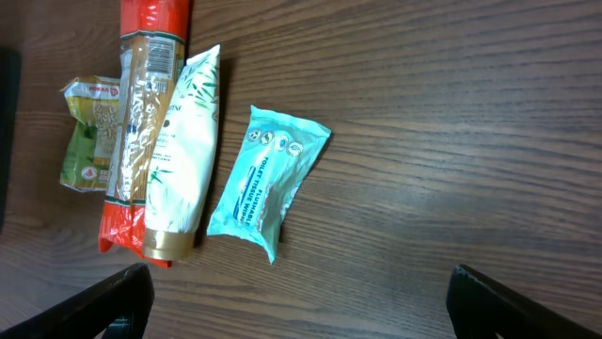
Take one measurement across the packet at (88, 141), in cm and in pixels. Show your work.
Physical size ≈ 12.9 cm
Edge pixels: (88, 190), (90, 76)
Size in the image = √((90 - 88)² + (190 - 76)²) = 114 px
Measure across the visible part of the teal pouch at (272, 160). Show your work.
Physical size ≈ 12.0 cm
Edge pixels: (239, 237), (292, 117)
Size in the image = √((292 - 239)² + (237 - 117)²) = 131 px
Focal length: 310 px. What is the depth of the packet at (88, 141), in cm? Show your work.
Depth = focal length · physical size / size in the image = 310 · 12.9 / 114 = 35.1 cm
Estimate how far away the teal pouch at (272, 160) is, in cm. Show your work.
Depth = focal length · physical size / size in the image = 310 · 12.0 / 131 = 28.4 cm
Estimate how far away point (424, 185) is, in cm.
23.7
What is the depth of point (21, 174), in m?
0.48
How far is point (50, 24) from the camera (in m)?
0.48
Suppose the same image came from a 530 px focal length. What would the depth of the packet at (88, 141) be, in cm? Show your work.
Depth = focal length · physical size / size in the image = 530 · 12.9 / 114 = 60.0 cm
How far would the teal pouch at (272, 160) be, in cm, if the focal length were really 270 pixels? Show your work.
Depth = focal length · physical size / size in the image = 270 · 12.0 / 131 = 24.7 cm
